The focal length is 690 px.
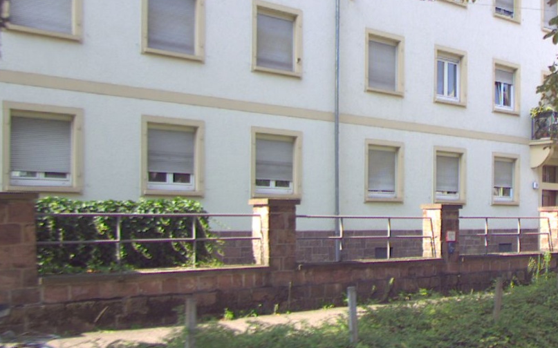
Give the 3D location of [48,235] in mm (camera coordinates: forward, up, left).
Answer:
(9000, -757, 2858)

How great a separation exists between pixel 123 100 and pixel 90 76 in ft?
2.59

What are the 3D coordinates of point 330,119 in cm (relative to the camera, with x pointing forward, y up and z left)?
(1830, 140, -141)

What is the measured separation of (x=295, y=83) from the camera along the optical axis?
17765 mm

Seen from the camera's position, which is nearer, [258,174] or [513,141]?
[258,174]

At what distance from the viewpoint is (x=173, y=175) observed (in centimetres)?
1629

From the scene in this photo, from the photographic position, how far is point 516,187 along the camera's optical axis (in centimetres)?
2256

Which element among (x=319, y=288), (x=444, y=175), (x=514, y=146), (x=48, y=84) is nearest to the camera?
(x=319, y=288)

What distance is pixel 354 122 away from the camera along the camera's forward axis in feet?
61.4

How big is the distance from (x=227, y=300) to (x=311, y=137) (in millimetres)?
8904

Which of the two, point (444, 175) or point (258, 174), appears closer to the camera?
point (258, 174)

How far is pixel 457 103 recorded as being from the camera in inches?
825

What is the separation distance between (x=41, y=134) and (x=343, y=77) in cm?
780

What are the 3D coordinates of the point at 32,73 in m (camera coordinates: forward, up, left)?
(14.37, 1.88, 4.77)

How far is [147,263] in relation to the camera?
9.71m

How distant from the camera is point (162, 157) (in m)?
15.9

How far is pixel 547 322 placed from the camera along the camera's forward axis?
6.36 meters

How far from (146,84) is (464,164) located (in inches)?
409

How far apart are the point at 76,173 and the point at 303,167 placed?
5.62m

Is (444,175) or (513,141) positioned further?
(513,141)

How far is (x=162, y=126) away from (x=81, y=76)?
6.57 ft

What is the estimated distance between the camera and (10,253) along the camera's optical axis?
818 centimetres

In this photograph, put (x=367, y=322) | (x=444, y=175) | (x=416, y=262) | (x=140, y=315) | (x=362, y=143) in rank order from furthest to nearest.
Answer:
(x=444, y=175) → (x=362, y=143) → (x=416, y=262) → (x=140, y=315) → (x=367, y=322)
